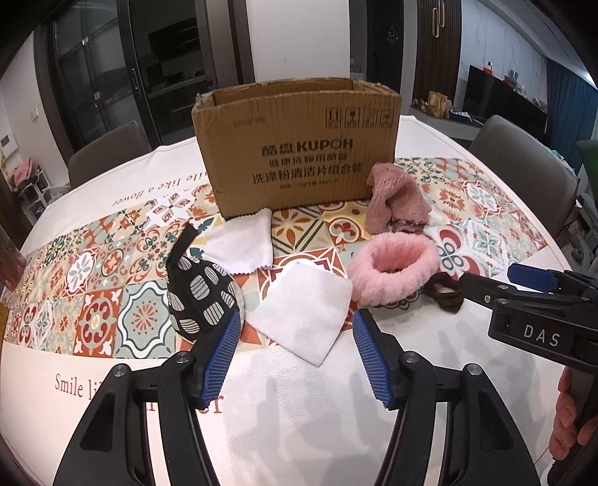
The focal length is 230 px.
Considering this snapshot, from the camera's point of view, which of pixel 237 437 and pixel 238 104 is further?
pixel 238 104

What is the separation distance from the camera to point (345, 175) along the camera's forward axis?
27.1cm

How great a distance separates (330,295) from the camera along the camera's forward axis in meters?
0.218

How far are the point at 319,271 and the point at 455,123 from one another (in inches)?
104.54

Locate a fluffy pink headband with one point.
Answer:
(392, 273)

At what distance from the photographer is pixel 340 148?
0.239m

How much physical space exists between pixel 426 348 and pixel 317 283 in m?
0.126

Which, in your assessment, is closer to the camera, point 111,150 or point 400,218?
point 400,218

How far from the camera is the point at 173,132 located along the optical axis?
2687mm

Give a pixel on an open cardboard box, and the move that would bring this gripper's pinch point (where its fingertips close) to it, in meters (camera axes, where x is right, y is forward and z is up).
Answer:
[299,146], offset (0.003, 0.101, 0.152)

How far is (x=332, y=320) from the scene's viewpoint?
0.201m

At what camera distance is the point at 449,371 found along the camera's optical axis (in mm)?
68

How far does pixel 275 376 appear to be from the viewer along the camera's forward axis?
0.174m

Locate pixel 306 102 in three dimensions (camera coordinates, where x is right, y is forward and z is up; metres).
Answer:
(0.010, 0.192, 0.151)

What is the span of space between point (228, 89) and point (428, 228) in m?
0.354

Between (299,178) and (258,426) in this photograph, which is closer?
(258,426)

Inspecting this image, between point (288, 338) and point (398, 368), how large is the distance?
13.2 centimetres

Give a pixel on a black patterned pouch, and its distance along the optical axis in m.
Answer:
(202,295), 0.165 m

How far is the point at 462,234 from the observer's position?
260mm

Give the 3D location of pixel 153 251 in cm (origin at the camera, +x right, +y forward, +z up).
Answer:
(-19.7, 27.4, 0.4)
